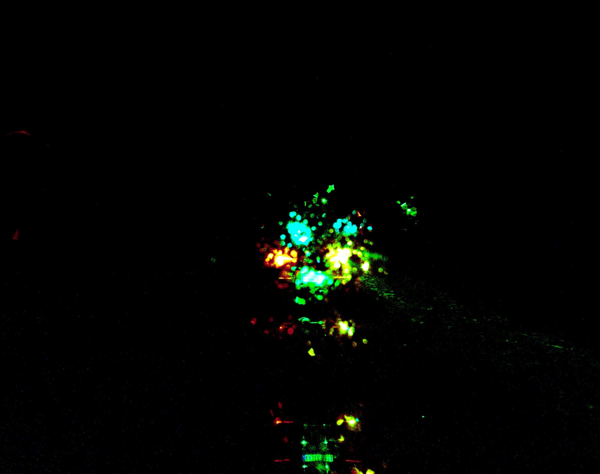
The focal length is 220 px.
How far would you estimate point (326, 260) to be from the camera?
497cm

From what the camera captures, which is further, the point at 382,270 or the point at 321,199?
the point at 321,199

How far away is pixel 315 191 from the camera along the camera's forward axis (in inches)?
2050

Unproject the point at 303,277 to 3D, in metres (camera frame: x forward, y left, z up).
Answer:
(4.87, 0.02, -0.89)

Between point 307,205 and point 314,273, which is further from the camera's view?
point 307,205

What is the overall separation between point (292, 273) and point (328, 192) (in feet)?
155

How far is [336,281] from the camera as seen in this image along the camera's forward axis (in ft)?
16.1

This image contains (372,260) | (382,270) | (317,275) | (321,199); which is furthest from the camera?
(321,199)

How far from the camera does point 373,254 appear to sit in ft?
39.8

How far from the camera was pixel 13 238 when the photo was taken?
31.8ft

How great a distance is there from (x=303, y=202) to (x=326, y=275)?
151 ft

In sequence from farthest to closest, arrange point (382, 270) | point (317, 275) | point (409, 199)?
point (409, 199), point (382, 270), point (317, 275)

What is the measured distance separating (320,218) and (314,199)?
4.42m

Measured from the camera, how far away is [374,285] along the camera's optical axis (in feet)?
21.2

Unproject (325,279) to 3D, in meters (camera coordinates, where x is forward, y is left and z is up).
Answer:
(4.86, -0.47, -0.93)

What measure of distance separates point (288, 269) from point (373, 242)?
8.92 m

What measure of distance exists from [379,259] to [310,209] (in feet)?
129

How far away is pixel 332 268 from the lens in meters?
4.93

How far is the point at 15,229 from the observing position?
33.3 feet

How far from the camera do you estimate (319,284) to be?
4.87 meters

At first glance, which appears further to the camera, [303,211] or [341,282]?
[303,211]

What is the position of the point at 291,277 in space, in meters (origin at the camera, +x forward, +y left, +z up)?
(4.94, 0.28, -0.91)

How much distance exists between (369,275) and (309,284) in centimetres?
367
